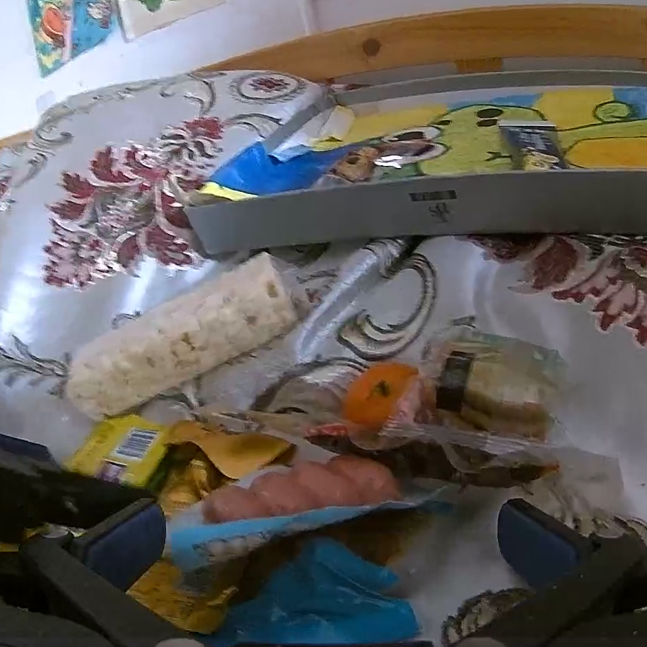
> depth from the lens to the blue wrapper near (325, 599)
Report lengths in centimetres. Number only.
13.6
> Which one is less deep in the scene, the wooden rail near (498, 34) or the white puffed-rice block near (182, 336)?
white puffed-rice block
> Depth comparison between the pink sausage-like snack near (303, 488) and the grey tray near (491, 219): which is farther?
grey tray
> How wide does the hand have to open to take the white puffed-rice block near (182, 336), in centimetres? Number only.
4.3
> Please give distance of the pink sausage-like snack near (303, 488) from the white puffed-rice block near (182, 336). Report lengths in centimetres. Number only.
11.2
